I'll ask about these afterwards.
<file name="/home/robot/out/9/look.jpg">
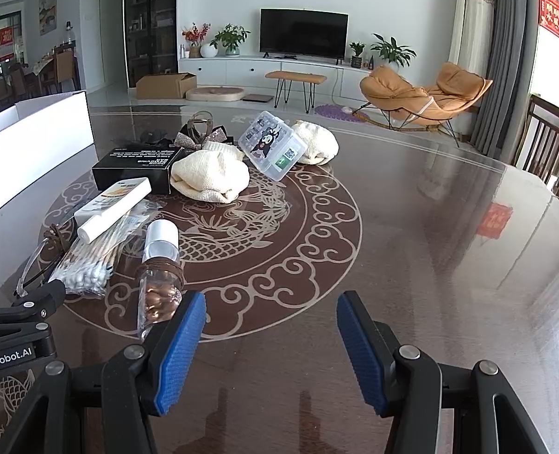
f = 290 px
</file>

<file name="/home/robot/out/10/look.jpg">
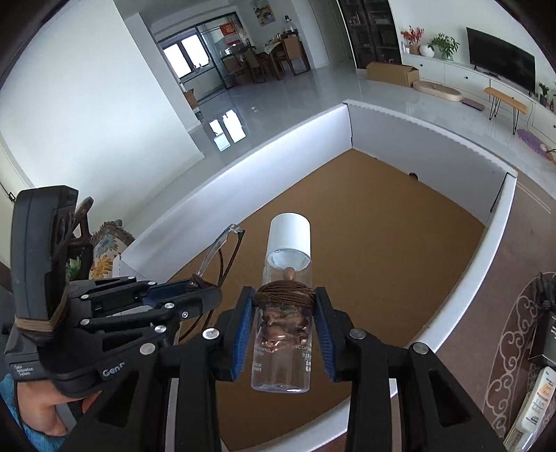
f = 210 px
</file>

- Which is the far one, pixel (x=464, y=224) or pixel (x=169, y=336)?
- pixel (x=464, y=224)
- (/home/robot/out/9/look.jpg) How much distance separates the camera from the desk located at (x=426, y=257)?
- 24.4 cm
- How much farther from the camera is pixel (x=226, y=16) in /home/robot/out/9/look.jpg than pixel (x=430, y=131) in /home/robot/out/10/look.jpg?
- 221.5 cm
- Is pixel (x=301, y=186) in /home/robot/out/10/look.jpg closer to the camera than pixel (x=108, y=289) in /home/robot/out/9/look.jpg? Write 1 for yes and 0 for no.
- 0
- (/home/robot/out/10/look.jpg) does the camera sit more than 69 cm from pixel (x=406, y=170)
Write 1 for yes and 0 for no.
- 0
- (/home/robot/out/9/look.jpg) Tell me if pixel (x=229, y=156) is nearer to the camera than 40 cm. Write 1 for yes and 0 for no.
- 1
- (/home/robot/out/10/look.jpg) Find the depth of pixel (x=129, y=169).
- 142.3 cm
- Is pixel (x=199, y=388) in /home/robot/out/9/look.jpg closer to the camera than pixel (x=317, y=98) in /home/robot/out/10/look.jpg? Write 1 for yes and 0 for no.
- 1
